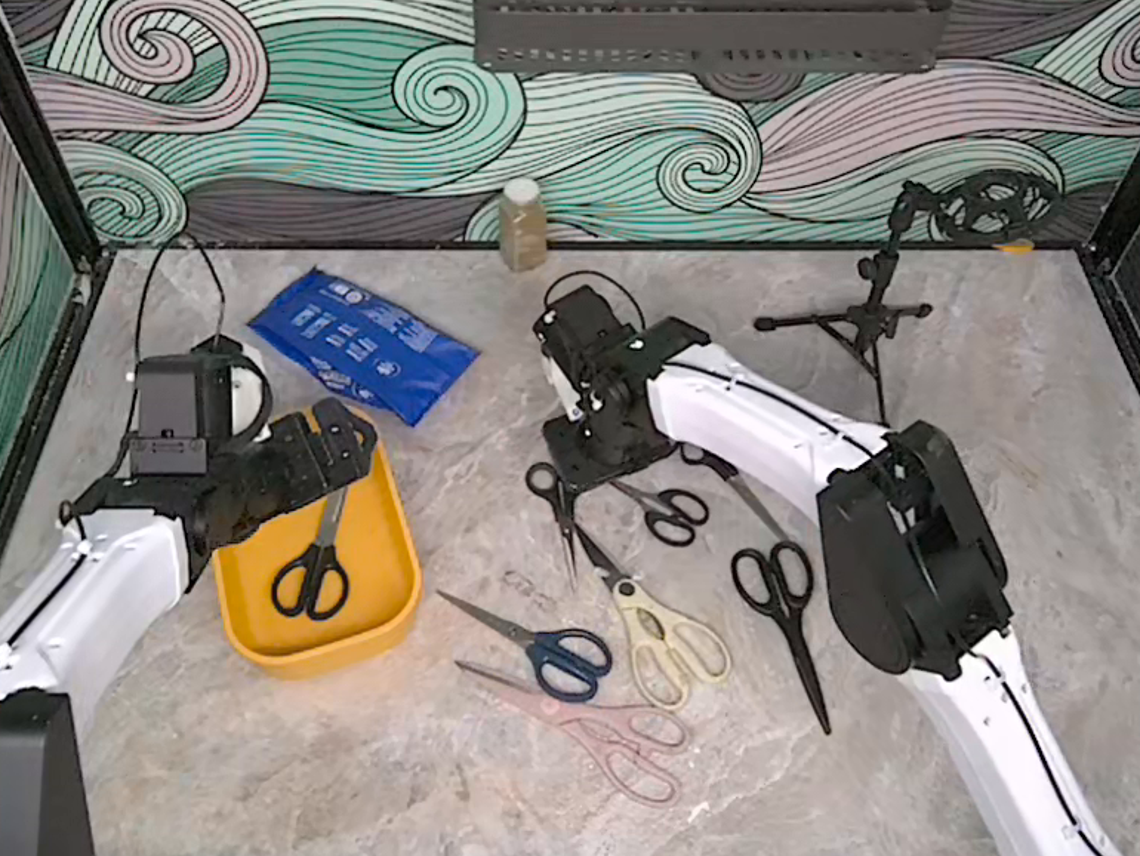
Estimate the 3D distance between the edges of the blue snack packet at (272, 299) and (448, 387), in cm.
22.2
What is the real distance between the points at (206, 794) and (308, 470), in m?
0.281
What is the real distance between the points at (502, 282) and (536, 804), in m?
0.568
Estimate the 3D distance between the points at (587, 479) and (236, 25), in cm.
56.8
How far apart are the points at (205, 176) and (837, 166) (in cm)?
70.4
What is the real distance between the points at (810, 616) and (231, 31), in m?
0.785
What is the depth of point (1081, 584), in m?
0.969
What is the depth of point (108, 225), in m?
1.264
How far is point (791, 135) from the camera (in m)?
1.172
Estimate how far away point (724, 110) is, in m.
1.154
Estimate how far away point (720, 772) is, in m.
0.862
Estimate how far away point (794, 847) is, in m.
0.827
